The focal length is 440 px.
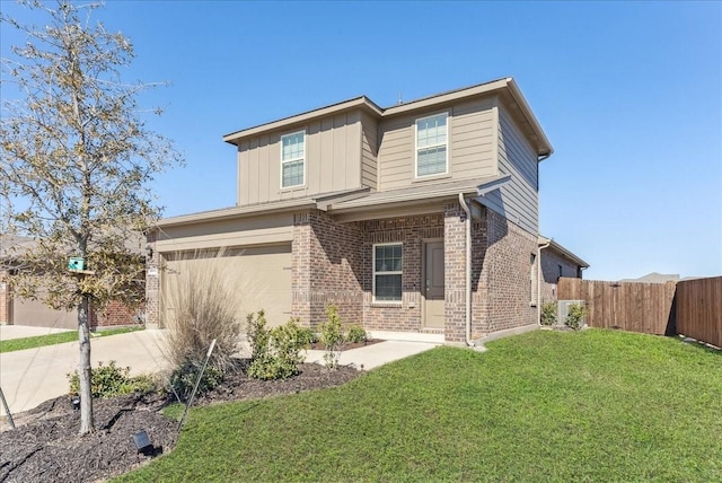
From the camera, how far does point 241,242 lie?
36.6ft

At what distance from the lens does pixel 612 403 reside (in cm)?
546

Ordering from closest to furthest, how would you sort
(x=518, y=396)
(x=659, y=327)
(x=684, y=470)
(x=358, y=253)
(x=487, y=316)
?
(x=684, y=470) → (x=518, y=396) → (x=487, y=316) → (x=358, y=253) → (x=659, y=327)

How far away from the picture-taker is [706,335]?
1088 cm

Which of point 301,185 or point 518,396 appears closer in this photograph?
point 518,396

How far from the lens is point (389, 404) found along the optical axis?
16.7ft

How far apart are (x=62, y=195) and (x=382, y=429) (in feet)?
12.9

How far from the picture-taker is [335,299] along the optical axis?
34.2 ft

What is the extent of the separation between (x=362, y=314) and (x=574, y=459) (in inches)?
301

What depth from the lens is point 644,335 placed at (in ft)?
41.2

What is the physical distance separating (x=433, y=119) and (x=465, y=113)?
856mm

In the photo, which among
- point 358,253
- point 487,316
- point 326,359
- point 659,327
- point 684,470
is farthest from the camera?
point 659,327

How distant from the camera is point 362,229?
11.4 m

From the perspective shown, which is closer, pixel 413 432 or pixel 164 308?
pixel 413 432

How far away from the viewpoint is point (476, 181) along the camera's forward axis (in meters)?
9.73

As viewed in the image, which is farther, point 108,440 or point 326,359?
point 326,359

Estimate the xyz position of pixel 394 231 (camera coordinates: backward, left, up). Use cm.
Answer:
(-1098, -82, 24)

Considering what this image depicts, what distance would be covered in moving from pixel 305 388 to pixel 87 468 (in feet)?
8.54

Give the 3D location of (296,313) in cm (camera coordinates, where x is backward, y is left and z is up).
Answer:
(-988, 144, -159)

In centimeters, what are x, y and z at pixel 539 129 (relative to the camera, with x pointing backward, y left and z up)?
(-1285, -518, 325)

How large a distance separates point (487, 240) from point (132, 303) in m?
7.04

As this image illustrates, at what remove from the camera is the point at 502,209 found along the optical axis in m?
10.6

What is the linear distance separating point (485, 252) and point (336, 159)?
4726mm
